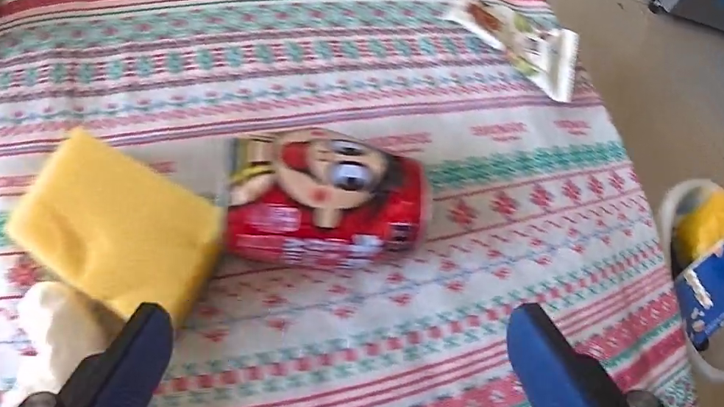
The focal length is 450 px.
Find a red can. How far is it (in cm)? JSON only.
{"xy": [314, 197], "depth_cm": 17.5}
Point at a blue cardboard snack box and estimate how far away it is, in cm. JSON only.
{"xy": [715, 287], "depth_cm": 25.9}
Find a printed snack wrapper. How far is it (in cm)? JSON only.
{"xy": [543, 57], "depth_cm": 27.7}
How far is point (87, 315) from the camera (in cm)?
15.7
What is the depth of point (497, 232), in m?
0.24
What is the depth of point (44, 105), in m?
0.21
